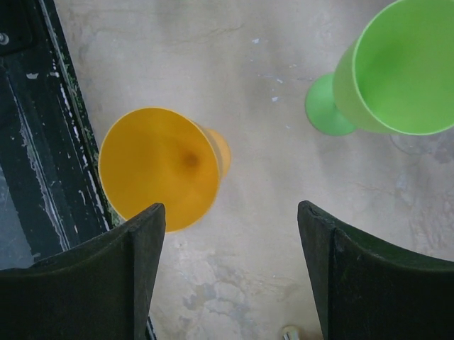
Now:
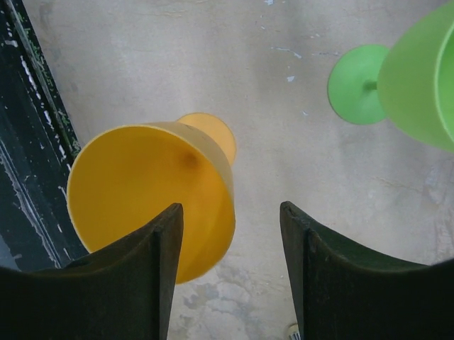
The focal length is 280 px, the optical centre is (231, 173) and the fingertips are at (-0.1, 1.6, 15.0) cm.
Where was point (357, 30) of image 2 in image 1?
[326, 61]
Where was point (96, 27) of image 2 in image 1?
[121, 62]
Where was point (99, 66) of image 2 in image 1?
[121, 91]
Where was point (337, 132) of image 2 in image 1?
[315, 142]
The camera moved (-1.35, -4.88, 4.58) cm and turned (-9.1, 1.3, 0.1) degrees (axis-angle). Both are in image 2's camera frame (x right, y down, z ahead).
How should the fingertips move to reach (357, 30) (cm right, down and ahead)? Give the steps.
In image 1: (326, 61)
Lens distortion: small
Without the rotation = (326, 61) rotated by (9.1, -1.3, -0.1) degrees = (326, 6)
Shift in x = 326 - 357 = -31 px
Pixels from centre = 326 - 231 = 95 px
Depth = (focal length * move right - pixels from centre * move ahead) / shift = (280 * (-1.35) - 95 * 4.58) / (-31) = (-378 - 435.1) / (-31) = -813.1 / (-31) = 26.2 cm
Right of the camera ~ 11.9 cm
Down from the camera ~ -13.6 cm
From the fingertips = (right, down, depth) - fingertips = (11.9, -13.6, 26.2) - (-0.1, 1.6, 15.0) = (12.0, -15.2, 11.2) cm
If I closed now, would that point be between the fingertips? no
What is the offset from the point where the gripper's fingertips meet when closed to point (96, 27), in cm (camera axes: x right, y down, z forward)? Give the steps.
In image 1: (121, 62)
Lens distortion: small
Without the rotation = (121, 62) rotated by (9.1, -1.3, -0.1) degrees = (104, 5)
Shift in y = 5 - 27 = -22 px
Pixels from centre = 5 - 173 = -168 px
Depth = (focal length * move down - pixels from centre * move ahead) / shift = (280 * (-4.88) - (-168) * 4.58) / (-22) = (-1366.4 - (-769.44)) / (-22) = -596.96 / (-22) = 27.1 cm
Right of the camera ~ -13.4 cm
Down from the camera ~ -14.4 cm
From the fingertips = (right, down, depth) - fingertips = (-13.4, -14.4, 27.1) - (-0.1, 1.6, 15.0) = (-13.3, -16.0, 12.1) cm
If I closed now, would that point be between the fingertips? no
